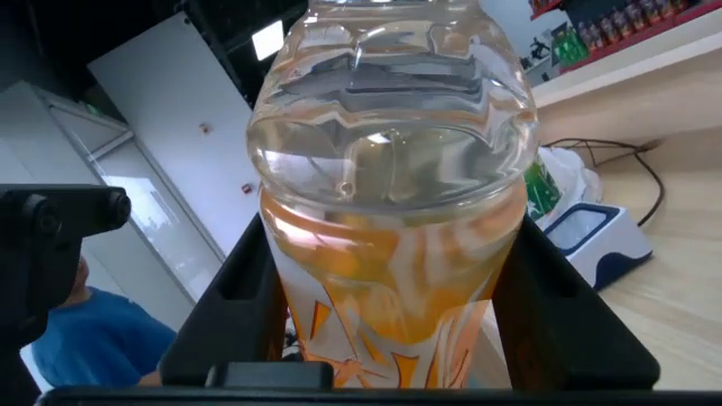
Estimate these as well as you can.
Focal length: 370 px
**Question:** Between the spot at pixel (191, 183) and the spot at pixel (669, 250), what's closest to the camera?
**Answer:** It's the spot at pixel (669, 250).

**Question:** Between the spot at pixel (577, 165) and the spot at pixel (219, 140), what's closest to the camera?
**Answer:** It's the spot at pixel (577, 165).

**Question:** Between the spot at pixel (627, 103) and the spot at pixel (681, 147), what's closest to the camera?
**Answer:** It's the spot at pixel (681, 147).

**Question:** Distance of the spot at pixel (533, 206) from camera < 0.8 metres? Yes or no?
**Answer:** Yes

**Question:** How far would I have to move to get from the spot at pixel (577, 165) to the spot at pixel (533, 206) in a straight line, in meters? A rough figure will do.
**Answer:** Close to 0.12 metres.

